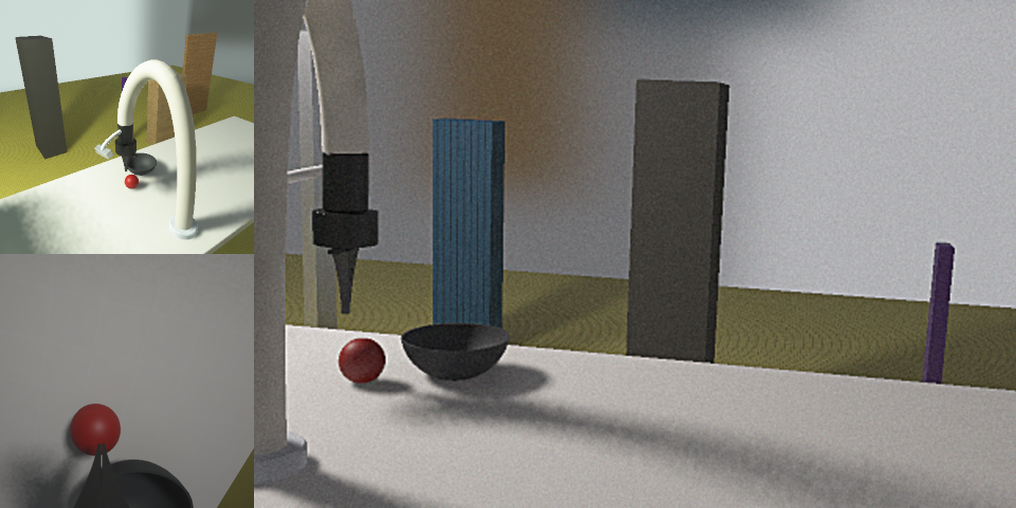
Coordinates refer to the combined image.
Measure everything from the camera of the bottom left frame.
<question>Which is nearest the camera out of the bowl @ (153, 499) and the point at (194, 327)?
a) the bowl @ (153, 499) b) the point at (194, 327)</question>
<answer>b)</answer>
<question>What's the distance to the ball @ (95, 428) from the camera position?
a) 173 millimeters b) 548 millimeters c) 97 millimeters d) 308 millimeters</question>
<answer>a)</answer>
<question>Range to the point at (63, 481)?
a) 100 millimeters b) 413 millimeters c) 160 millimeters d) 257 millimeters</question>
<answer>d)</answer>
<question>From the camera's viewpoint, is the point at (201, 368) closer in than the point at (218, 477)?
a) Yes b) No</question>
<answer>a)</answer>
